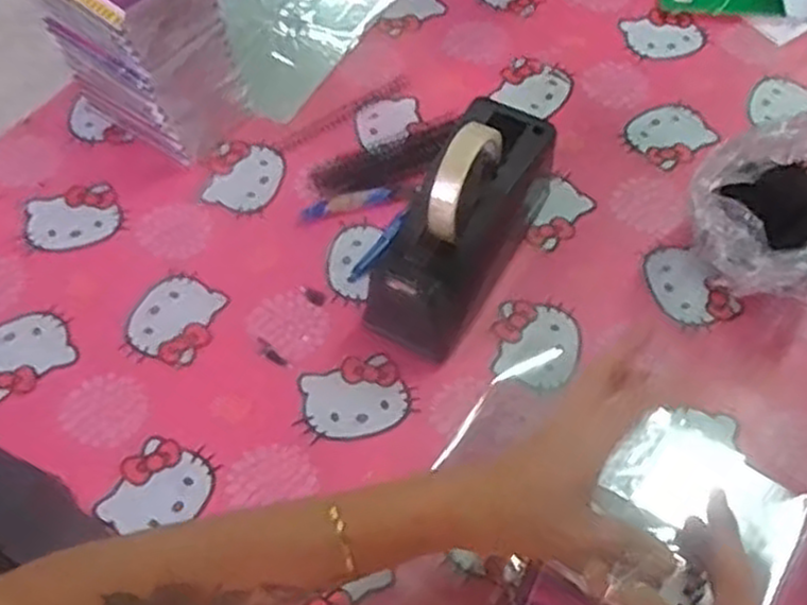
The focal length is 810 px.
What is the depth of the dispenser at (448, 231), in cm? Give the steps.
Endpoints: (526, 112), (397, 344)
Actual size ≈ 21.3 cm
Size in the image = √((526 - 397)² + (344 - 112)²) = 265 px
Depth = focal length × actual size / size in the image = 810 × 21.3 / 265 = 65.1 cm
